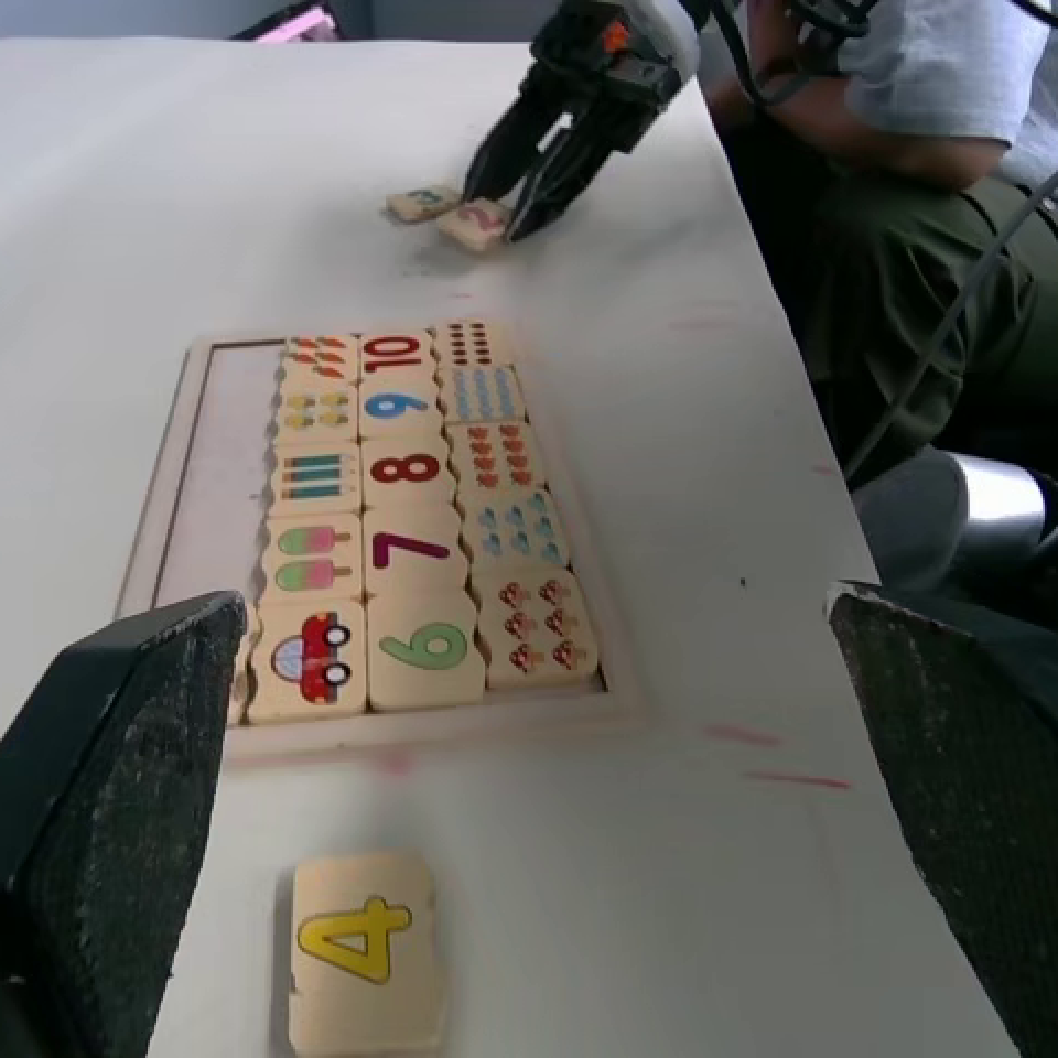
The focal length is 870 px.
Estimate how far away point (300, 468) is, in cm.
26.8
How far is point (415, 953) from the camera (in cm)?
15.8
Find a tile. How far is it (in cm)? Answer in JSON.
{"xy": [424, 660], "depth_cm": 20.9}
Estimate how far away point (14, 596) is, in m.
0.232
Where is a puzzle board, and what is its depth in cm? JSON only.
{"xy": [371, 483], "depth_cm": 26.1}
